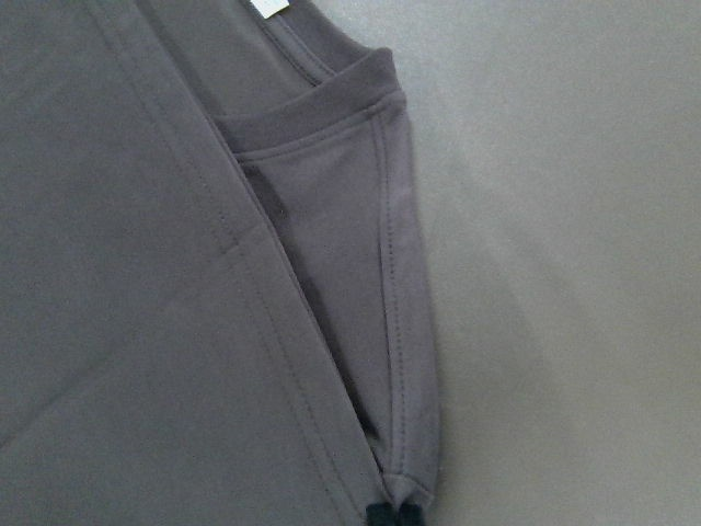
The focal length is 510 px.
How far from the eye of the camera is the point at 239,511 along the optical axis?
0.193 m

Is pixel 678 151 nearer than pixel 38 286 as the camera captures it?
Yes

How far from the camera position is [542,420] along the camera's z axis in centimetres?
18.6

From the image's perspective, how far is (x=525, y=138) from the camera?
0.195 meters

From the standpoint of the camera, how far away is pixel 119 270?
0.231 metres

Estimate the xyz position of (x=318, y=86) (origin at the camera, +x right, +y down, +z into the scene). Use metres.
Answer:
(-0.014, -0.072, 0.207)

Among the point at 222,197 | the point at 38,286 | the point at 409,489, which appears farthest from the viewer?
the point at 38,286

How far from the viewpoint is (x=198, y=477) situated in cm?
20.1

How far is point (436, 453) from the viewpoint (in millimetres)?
180

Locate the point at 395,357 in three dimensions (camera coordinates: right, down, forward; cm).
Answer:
(1.6, 3.6, 18.8)

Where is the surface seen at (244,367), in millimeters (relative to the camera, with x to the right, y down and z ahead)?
(-43, 42, 202)

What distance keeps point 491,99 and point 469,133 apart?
0.016 metres

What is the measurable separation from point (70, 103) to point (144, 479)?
0.584ft

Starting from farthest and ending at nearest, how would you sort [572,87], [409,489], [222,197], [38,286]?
[38,286] → [222,197] → [572,87] → [409,489]

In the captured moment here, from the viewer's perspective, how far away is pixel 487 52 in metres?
0.201

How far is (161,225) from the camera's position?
0.743ft

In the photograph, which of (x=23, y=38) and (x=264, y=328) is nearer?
(x=264, y=328)

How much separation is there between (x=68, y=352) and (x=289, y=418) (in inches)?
4.51

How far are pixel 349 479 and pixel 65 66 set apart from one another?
0.231 m

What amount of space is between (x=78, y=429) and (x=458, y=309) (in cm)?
17.2

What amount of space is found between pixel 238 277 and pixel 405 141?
0.289 ft

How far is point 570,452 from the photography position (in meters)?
0.183

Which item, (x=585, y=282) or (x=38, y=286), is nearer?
(x=585, y=282)
